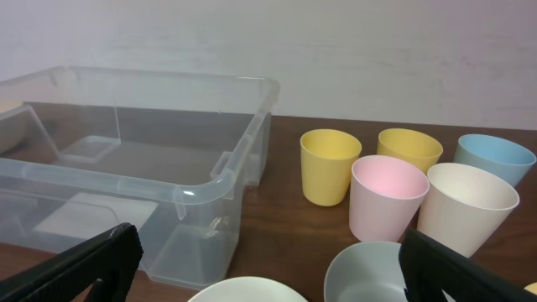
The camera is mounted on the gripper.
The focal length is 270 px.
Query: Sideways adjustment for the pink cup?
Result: Right 14.4 centimeters
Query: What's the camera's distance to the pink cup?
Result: 32.2 centimeters
